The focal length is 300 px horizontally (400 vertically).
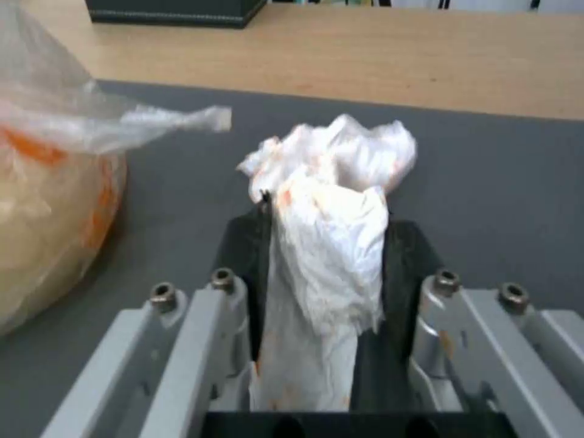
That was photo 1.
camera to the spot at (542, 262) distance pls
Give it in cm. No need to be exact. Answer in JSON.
{"estimate_cm": 11}
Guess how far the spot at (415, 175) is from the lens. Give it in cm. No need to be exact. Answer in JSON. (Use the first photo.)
{"estimate_cm": 15}
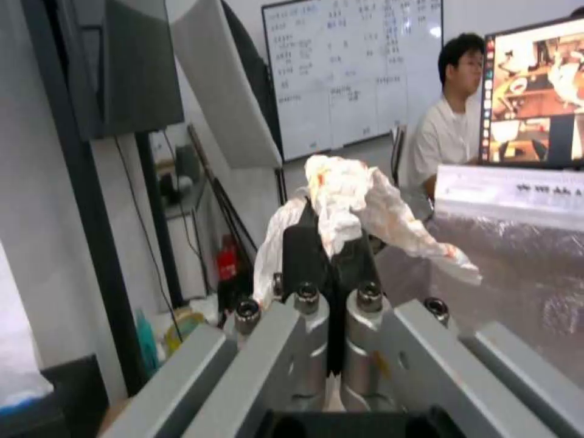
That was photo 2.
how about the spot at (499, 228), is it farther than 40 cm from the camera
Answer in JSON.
{"estimate": false}
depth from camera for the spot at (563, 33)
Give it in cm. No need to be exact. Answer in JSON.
{"estimate_cm": 100}
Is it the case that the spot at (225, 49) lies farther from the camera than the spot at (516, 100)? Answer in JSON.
{"estimate": true}
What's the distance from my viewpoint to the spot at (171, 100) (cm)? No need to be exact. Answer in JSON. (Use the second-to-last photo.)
{"estimate_cm": 21}
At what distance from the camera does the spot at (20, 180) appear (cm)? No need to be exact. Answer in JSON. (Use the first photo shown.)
{"estimate_cm": 9}
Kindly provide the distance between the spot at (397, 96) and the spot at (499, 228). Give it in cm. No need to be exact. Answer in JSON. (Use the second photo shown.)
{"estimate_cm": 298}
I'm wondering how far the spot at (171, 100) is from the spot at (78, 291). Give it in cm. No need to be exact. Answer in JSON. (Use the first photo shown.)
{"estimate_cm": 13}
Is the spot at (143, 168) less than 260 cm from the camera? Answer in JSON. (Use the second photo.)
{"estimate": true}
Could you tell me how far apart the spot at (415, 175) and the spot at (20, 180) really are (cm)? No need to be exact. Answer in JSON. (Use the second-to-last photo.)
{"estimate_cm": 15}
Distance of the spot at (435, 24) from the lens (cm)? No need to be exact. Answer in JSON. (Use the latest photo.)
{"estimate_cm": 288}
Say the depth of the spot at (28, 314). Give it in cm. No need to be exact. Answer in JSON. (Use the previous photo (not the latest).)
{"estimate_cm": 10}
